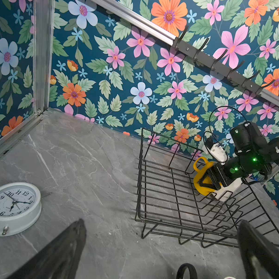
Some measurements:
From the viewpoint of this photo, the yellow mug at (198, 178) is 496 millimeters away.
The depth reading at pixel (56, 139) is 557 millimeters.
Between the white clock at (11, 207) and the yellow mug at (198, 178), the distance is 466 millimeters.
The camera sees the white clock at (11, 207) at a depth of 331 millimeters.
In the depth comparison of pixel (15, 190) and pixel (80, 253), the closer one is pixel (80, 253).
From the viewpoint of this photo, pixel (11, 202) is 340 millimeters away.
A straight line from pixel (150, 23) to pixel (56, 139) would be 465 millimeters long.
